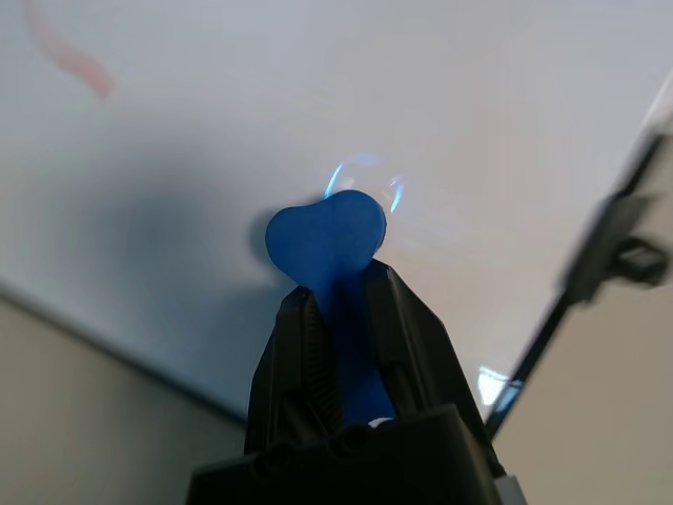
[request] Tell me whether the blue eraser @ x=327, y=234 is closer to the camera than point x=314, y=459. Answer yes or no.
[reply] No.
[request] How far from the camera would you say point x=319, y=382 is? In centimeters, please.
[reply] 9.7
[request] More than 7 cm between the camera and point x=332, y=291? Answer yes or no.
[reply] Yes.
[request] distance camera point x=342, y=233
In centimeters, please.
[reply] 12.0
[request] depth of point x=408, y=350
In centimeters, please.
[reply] 8.6
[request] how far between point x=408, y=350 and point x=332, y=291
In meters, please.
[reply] 0.038
